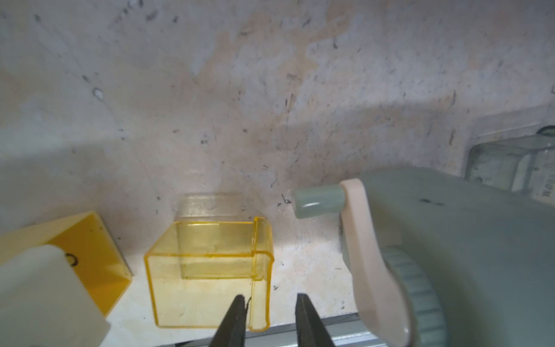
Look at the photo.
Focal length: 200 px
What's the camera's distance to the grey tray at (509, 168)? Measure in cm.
Roughly 12.4 centimetres.

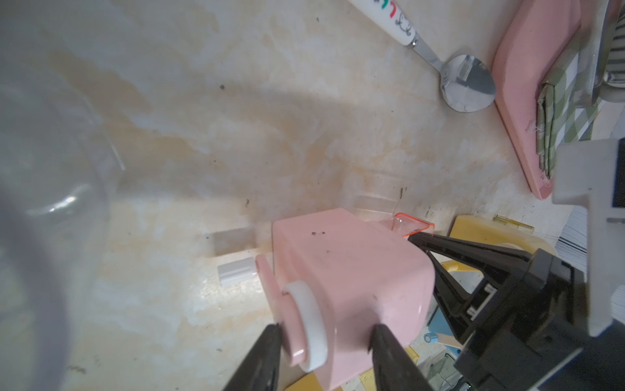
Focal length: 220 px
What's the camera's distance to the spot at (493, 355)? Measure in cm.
Roughly 12.3 centimetres.

